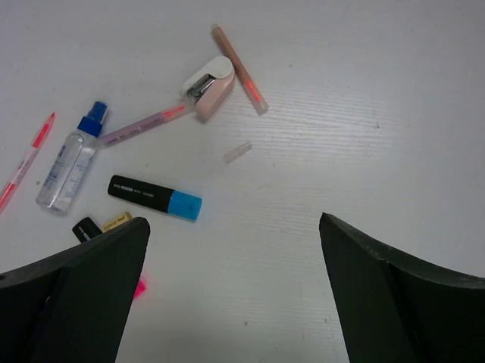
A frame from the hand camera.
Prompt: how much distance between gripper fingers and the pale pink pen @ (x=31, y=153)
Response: 31.7 centimeters.

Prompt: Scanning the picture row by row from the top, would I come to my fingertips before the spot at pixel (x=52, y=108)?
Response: No.

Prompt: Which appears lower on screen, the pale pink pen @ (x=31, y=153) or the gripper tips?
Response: The gripper tips.

